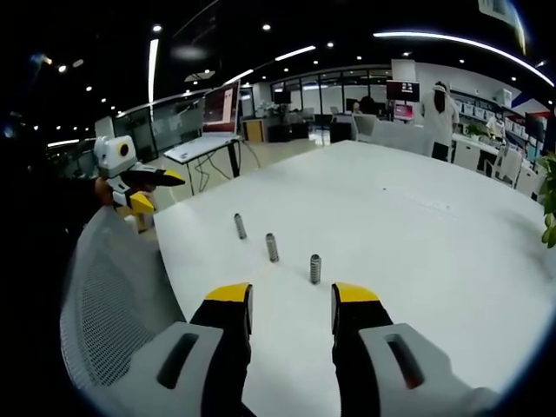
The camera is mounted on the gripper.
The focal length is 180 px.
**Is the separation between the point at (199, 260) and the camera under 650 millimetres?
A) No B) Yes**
B

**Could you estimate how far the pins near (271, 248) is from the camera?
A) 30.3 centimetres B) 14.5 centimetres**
A

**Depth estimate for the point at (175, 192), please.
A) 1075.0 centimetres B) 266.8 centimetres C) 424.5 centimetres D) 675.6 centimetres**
B

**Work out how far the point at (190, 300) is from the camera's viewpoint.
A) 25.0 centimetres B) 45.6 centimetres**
A

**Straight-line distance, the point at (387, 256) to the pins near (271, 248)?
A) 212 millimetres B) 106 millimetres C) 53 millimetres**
A

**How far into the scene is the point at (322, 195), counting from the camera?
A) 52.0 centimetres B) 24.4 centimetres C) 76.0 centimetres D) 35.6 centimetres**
A

